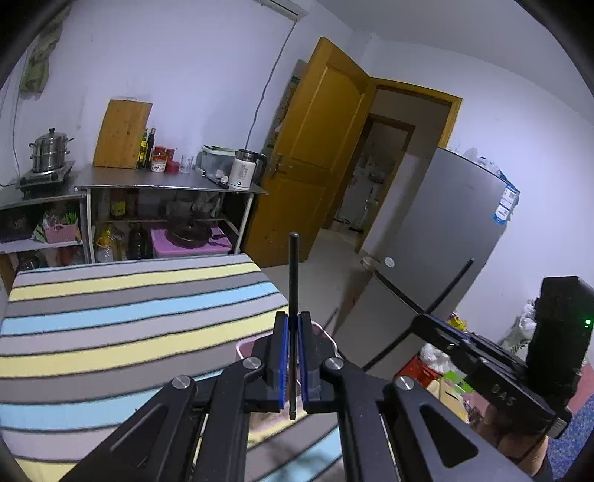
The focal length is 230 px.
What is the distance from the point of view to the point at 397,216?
2.740 m

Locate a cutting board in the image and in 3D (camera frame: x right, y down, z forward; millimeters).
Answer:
[121, 134], at (-1063, -768, 939)

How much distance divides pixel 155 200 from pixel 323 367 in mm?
1592

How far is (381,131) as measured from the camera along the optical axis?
2956mm

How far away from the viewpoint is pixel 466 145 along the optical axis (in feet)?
3.609

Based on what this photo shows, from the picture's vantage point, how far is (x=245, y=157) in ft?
4.103

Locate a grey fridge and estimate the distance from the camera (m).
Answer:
(446, 237), 0.923 m

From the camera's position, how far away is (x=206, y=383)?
7.4 centimetres

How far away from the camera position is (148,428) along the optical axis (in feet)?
0.150

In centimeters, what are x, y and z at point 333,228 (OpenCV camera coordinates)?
(64.3, -48.5, 366.2)

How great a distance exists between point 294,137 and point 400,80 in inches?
45.90

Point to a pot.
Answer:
[48,150]

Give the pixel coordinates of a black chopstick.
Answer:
(293, 267)

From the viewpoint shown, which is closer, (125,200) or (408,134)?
(125,200)

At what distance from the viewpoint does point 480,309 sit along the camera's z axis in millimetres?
1238

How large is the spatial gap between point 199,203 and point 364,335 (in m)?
1.418

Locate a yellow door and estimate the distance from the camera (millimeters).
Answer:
(316,148), 1614 millimeters

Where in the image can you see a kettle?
(243,174)

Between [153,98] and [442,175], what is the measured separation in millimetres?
1737

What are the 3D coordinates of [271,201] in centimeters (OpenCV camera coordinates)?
(-16.7, -42.2, 165.3)

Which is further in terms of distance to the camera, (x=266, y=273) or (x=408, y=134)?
(x=408, y=134)

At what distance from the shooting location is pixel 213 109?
1.281 m

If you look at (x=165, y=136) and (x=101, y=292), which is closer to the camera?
(x=101, y=292)
